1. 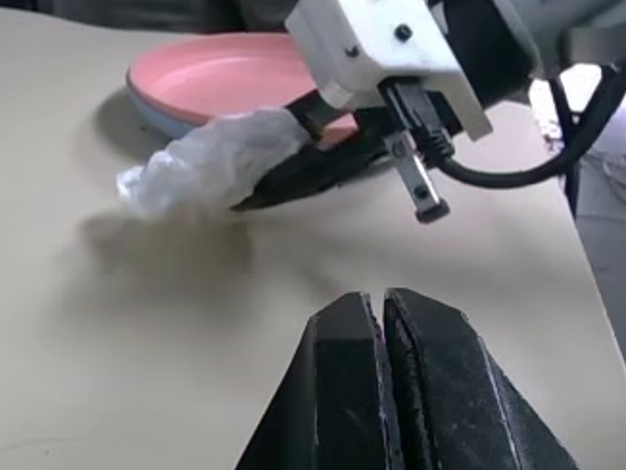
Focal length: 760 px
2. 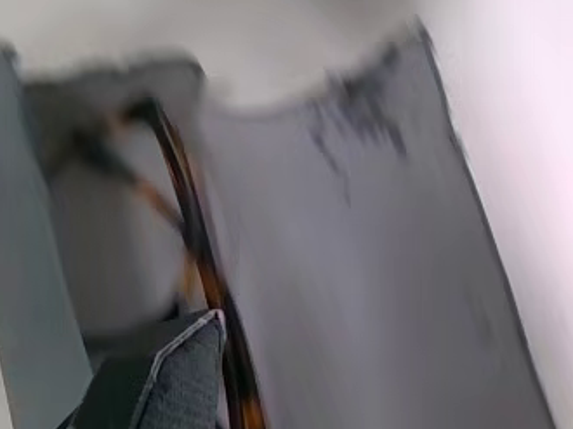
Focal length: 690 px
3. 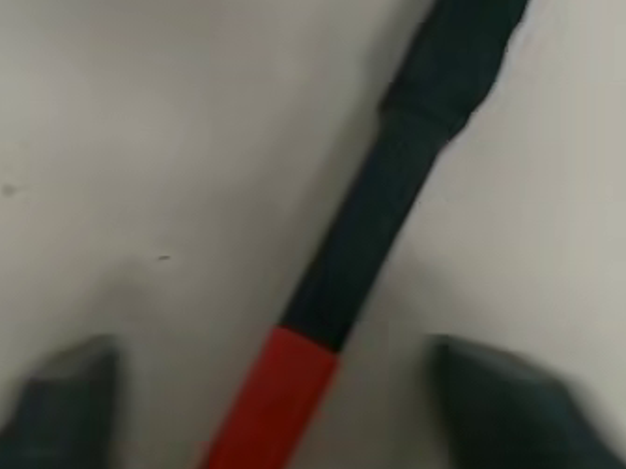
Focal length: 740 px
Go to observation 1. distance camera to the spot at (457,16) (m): 0.304
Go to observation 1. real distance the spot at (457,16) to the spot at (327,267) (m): 0.118
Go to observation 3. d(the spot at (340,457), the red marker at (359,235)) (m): 0.031
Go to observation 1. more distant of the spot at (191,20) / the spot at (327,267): spot at (191,20)
